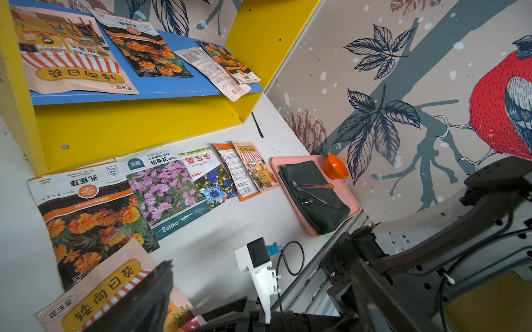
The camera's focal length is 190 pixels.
Please give the three-axis offset from the jaws to the blue board at pixel (154, 88). Answer in metres. Round it. Leave out the unit. Positive means right and down and forward. -> (-0.18, -0.05, +0.27)
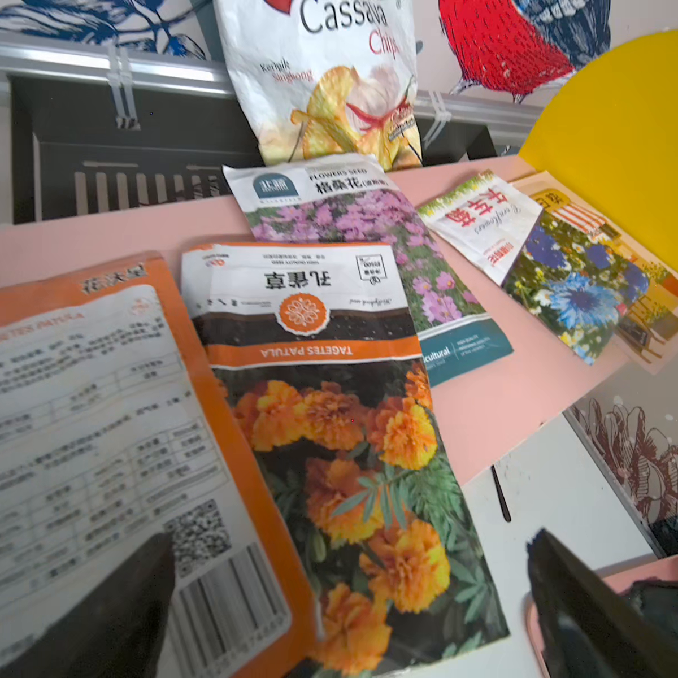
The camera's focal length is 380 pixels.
Please give the three-axis offset from the jaws to the marigold seed bag at pixel (304, 326). Answer in metres. Round it. Leave out the unit. Count right and down and forward as positive. -> (-0.02, -0.01, +0.09)
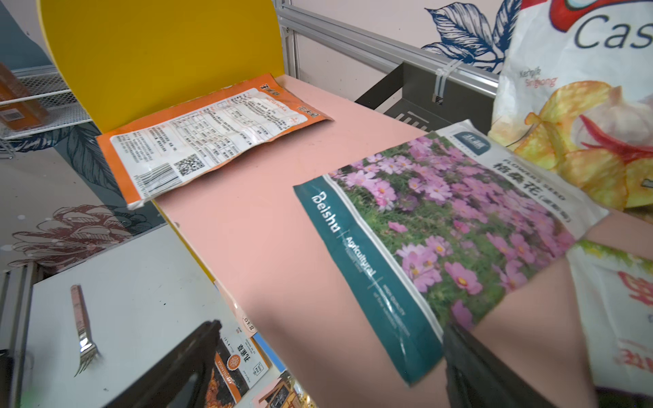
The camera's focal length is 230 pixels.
Please give the three-axis offset from the jaws to the bag at pixel (440, 220). Answer in metres. Round it. Leave out the unit. Positive means right and down and forward. -> (+0.06, -0.02, +0.05)
